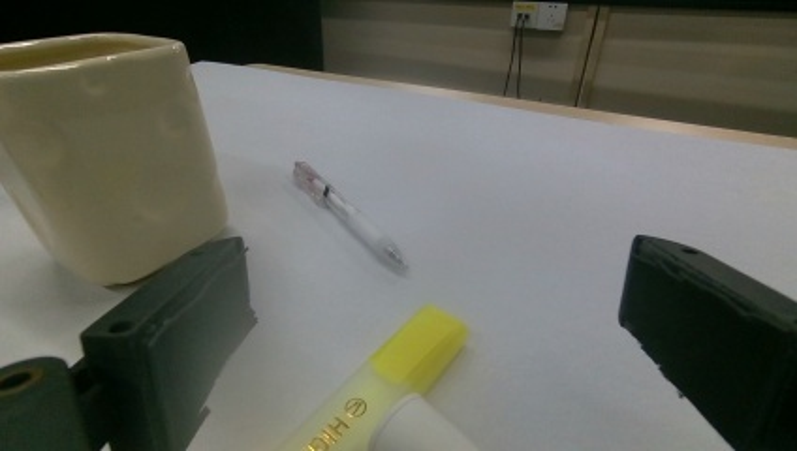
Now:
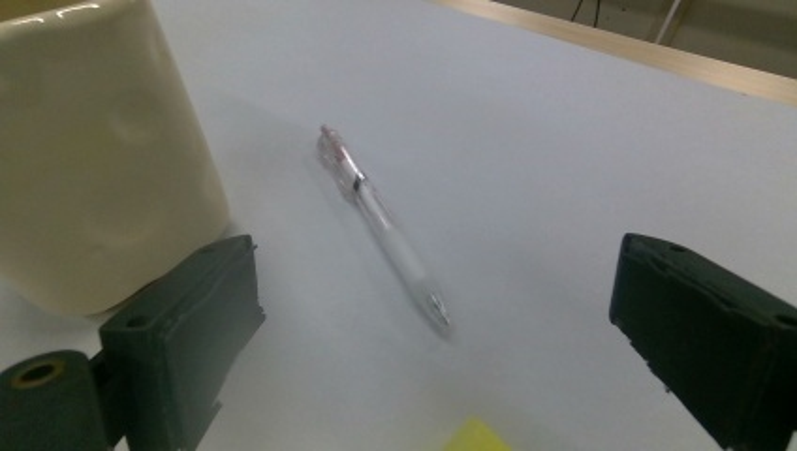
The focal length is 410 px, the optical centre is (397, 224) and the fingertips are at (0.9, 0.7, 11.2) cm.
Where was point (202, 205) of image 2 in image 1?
[210, 201]
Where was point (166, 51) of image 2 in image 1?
[194, 86]
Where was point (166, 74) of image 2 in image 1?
[194, 97]
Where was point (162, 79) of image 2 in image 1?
[191, 100]
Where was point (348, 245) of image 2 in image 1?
[323, 231]
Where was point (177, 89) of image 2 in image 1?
[200, 109]
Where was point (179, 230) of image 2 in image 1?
[192, 219]
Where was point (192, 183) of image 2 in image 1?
[205, 181]
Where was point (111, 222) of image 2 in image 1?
[146, 201]
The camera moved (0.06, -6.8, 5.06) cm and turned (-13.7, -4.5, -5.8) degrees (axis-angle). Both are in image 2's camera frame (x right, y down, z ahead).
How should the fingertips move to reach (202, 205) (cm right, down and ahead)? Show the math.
Match in image 1: (210, 201)
Lens distortion: small
With the camera's turn undone = (210, 201) rotated by (13.7, 4.5, 5.8) degrees = (248, 84)
Parallax in y = 84 - 205 = -121 px
Pixels from centre = 84 - 224 = -140 px
Depth = (focal length * move down - pixels from centre * move ahead) / parallax = (410 * (-6.8) - (-140) * 5.06) / (-121) = (-2788 - (-708.4)) / (-121) = -2079.6 / (-121) = 17.2 cm
Right of the camera = (x - centre x) * depth / focal length = (202 - 397) * 17.2 / 410 = -8.2 cm
Down from the camera = (y - centre y) * depth / focal length = (205 - 224) * 17.2 / 410 = -0.8 cm
Offset = (right, down, depth) - fingertips = (-8.2, -0.8, 17.2) - (0.9, 0.7, 11.2) = (-9.1, -1.5, 6.0) cm
Between the fingers? no
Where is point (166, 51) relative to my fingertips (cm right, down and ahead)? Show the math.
Match in image 1: (194, 86)
Lens distortion: small
With the camera's turn undone = (194, 86) rotated by (13.7, 4.5, 5.8) degrees = (232, -49)
Parallax in y = -49 - 51 = -100 px
Pixels from centre = -49 - 224 = -273 px
Depth = (focal length * move down - pixels from centre * move ahead) / parallax = (410 * (-6.8) - (-273) * 5.06) / (-100) = (-2788 - (-1381.38)) / (-100) = -1406.62 / (-100) = 14.1 cm
Right of the camera = (x - centre x) * depth / focal length = (166 - 397) * 14.1 / 410 = -7.9 cm
Down from the camera = (y - centre y) * depth / focal length = (51 - 224) * 14.1 / 410 = -5.9 cm
Offset = (right, down, depth) - fingertips = (-7.9, -5.9, 14.1) - (0.9, 0.7, 11.2) = (-8.8, -6.6, 2.9) cm
Between the fingers? no
